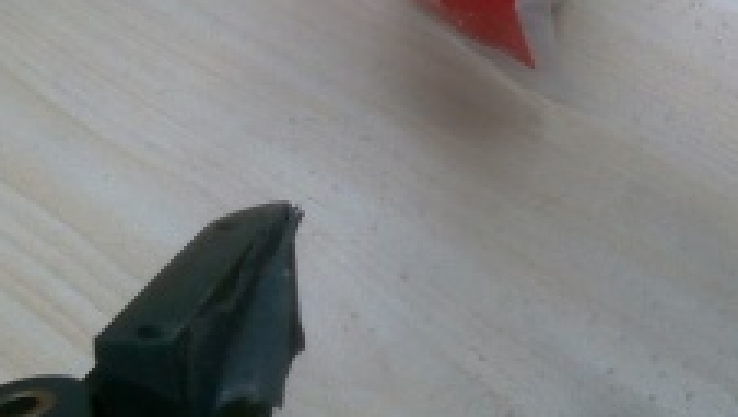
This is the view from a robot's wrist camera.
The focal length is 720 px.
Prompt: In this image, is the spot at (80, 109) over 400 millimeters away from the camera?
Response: No

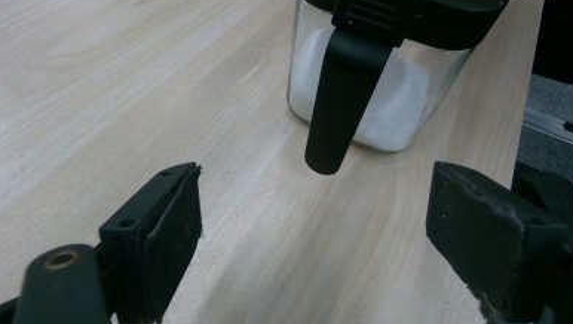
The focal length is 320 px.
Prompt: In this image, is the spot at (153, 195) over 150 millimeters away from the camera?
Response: No

